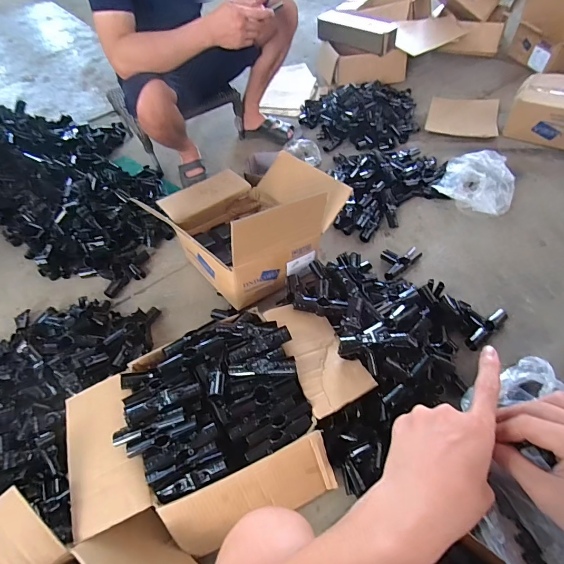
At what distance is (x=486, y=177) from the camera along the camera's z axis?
3.827ft

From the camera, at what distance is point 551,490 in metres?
0.28

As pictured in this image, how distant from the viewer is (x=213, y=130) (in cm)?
160.6

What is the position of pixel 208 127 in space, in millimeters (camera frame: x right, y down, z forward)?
(-333, -702, 1612)

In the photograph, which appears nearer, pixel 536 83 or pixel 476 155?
pixel 476 155

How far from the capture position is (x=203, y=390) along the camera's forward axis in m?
0.68

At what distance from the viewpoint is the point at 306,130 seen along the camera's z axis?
61.53 inches

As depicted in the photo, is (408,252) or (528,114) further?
(528,114)

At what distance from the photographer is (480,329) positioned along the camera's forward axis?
0.87 metres

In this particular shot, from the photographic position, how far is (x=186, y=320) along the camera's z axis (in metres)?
0.98

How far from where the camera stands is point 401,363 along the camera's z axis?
697mm

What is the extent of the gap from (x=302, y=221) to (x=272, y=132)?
0.81 m

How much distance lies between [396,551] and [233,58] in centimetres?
148.3

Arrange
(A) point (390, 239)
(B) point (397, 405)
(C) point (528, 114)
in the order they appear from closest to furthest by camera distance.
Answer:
(B) point (397, 405), (A) point (390, 239), (C) point (528, 114)

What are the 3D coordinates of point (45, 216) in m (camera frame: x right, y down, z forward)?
(-0.791, -0.219, 1.182)

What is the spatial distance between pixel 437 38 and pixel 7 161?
2116 millimetres

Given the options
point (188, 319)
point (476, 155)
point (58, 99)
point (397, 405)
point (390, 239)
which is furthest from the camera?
point (58, 99)

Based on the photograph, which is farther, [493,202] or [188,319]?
[493,202]

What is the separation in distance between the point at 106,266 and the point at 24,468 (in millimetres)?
581

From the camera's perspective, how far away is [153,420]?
2.074ft

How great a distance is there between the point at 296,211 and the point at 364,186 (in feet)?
1.50

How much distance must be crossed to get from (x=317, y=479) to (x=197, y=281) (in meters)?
0.63

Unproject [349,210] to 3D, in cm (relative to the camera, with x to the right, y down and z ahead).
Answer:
(22.2, -23.5, 115.7)
